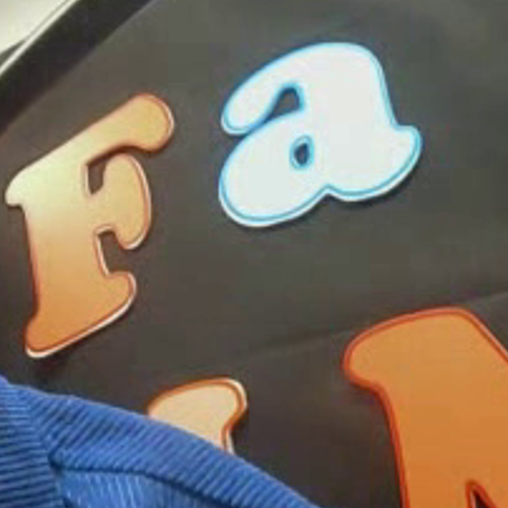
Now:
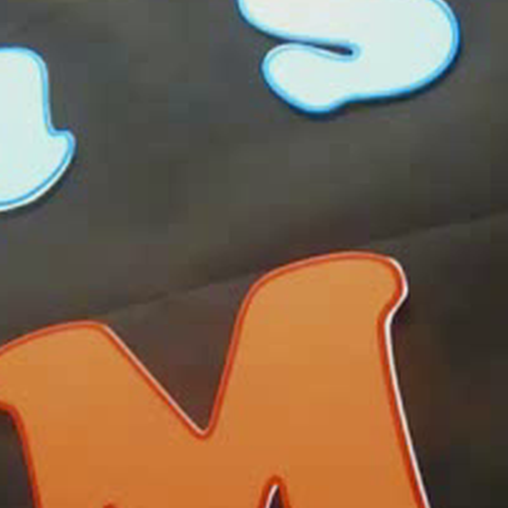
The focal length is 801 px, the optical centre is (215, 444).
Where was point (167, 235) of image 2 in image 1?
out of view
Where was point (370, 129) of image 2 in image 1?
out of view
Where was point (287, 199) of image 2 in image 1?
out of view
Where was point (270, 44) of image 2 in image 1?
out of view
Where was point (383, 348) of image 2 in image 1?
out of view
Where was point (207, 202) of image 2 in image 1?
out of view
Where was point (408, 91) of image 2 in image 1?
out of view
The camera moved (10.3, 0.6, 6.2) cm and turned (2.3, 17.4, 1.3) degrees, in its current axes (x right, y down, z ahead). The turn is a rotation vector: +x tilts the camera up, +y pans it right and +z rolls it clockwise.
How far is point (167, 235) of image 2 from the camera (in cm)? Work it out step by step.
Match in image 1: out of view, so can't triangulate
Estimated depth: about 64.1 cm
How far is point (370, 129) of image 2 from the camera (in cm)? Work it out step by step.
Match in image 1: out of view, so can't triangulate
Estimated depth: about 58.8 cm
